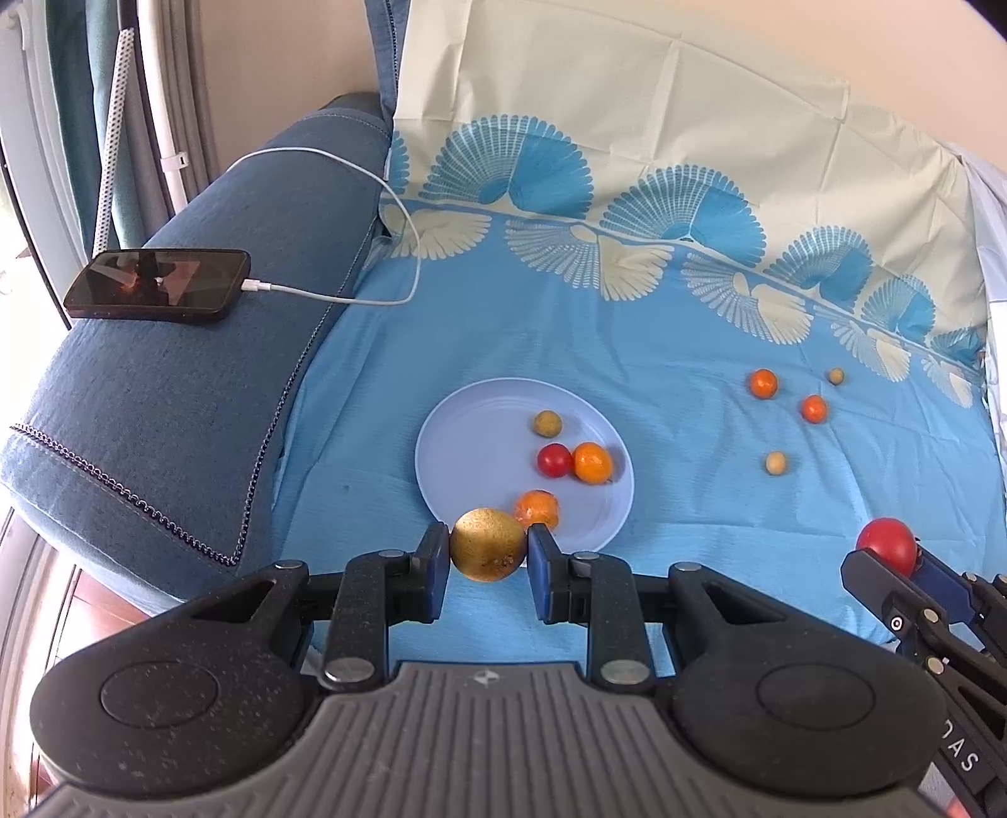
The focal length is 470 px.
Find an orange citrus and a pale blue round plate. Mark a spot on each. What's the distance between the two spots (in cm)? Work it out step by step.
Orange citrus: at (591, 463), depth ≈ 41.6 cm
Pale blue round plate: at (466, 441), depth ≈ 43.5 cm
Offset in the image plane ≈ 11.6 cm
Depth offset = 43.5 - 41.6 = 1.9 cm
Distance = sqrt(offset in the image plane^2 + depth offset^2) = sqrt(11.6^2 + 1.9^2) = 11.8 cm
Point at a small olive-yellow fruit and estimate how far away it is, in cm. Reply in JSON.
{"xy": [547, 423], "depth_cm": 44.8}
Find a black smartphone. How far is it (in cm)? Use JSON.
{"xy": [157, 294], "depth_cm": 27.8}
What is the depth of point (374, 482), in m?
0.398
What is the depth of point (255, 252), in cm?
36.0
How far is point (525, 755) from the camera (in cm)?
4.5
